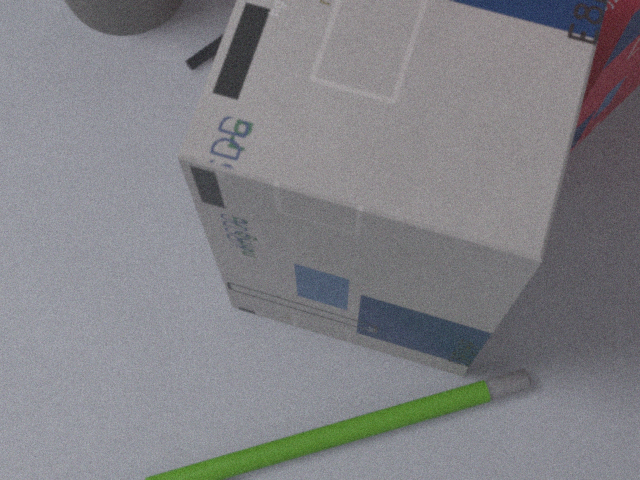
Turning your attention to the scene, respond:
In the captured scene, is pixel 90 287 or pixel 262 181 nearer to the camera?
pixel 262 181

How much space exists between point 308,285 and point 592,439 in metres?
0.113

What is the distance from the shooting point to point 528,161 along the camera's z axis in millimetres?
214

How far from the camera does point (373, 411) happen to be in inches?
12.97

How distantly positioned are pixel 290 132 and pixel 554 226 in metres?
0.159

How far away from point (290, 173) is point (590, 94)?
0.382 ft

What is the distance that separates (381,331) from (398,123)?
0.343 ft

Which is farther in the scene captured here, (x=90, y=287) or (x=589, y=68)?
(x=90, y=287)

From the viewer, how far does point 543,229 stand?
8.23 inches

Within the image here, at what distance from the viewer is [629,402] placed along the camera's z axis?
1.082ft

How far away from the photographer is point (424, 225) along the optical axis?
210mm

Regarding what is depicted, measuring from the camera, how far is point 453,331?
28.1cm

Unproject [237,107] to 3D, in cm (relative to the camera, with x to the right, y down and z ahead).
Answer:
(-1.8, -2.8, 21.8)

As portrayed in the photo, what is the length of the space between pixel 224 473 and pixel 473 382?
0.085 metres

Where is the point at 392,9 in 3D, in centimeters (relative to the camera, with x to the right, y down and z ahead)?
(1.6, -5.1, 22.5)

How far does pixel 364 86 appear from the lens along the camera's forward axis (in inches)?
8.63

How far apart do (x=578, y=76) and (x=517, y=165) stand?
0.025 meters

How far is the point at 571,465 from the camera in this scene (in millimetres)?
324

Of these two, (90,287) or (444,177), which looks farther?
(90,287)

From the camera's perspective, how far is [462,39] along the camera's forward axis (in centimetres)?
22.2

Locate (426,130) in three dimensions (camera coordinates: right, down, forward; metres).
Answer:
(0.022, -0.023, 0.216)
